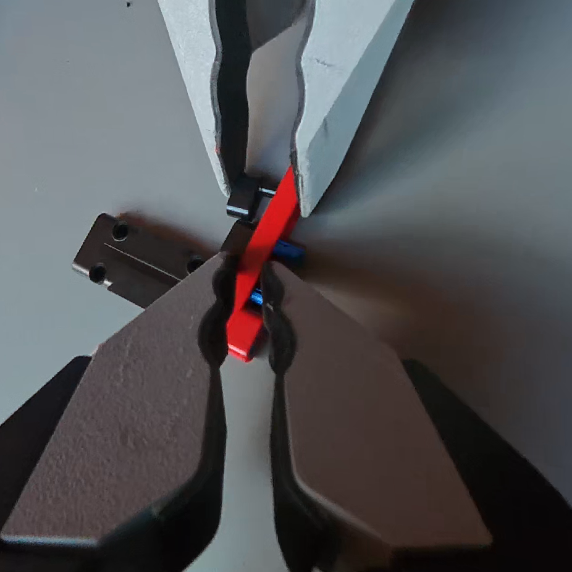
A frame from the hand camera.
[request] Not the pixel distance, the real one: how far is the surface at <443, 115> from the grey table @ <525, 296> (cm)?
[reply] approx. 6.0cm
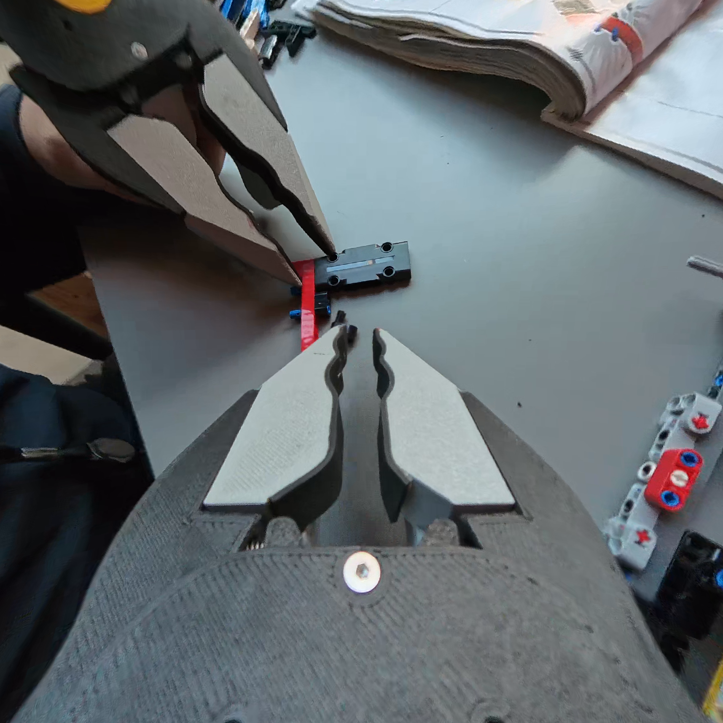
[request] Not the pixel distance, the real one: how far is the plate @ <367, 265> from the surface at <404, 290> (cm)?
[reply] approx. 2.6cm
